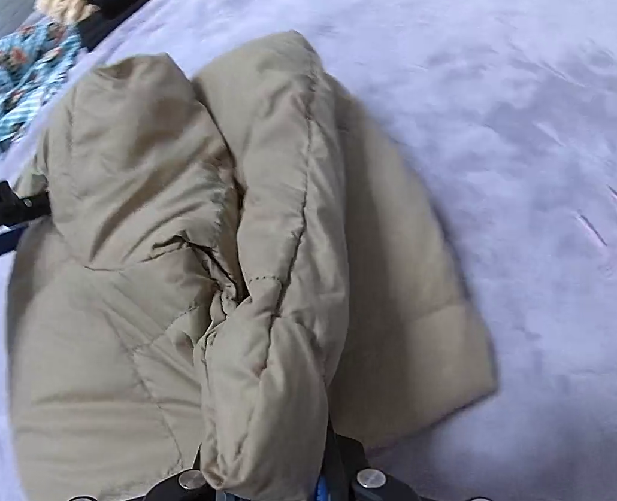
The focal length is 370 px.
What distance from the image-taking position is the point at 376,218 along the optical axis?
164mm

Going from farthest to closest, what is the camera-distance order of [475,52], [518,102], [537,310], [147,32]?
[147,32], [475,52], [518,102], [537,310]

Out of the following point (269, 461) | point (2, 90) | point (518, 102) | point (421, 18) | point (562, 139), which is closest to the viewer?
point (269, 461)

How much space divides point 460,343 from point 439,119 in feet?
0.521

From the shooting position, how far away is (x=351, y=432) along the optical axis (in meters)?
0.139

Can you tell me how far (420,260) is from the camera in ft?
0.504

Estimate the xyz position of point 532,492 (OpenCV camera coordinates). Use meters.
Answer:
(0.110, 0.105, 0.122)

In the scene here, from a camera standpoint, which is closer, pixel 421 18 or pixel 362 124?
pixel 362 124

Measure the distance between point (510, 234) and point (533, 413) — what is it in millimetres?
94

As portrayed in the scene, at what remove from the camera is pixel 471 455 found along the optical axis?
0.469 feet

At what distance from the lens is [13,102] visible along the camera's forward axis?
0.582 meters

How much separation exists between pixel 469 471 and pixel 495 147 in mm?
184

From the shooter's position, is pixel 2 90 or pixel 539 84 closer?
pixel 539 84

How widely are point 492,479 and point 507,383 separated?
1.82 inches

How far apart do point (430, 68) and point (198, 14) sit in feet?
1.141

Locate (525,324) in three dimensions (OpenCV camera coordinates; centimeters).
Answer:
(11.0, 3.2, 16.2)

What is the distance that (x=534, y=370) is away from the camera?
149 mm

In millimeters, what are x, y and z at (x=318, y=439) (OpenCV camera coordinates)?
(3, 44, 79)

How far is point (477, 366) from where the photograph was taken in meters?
0.144

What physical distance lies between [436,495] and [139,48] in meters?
0.611

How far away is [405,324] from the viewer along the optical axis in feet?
0.483

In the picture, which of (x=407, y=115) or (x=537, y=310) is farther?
(x=407, y=115)

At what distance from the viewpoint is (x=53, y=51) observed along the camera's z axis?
582mm
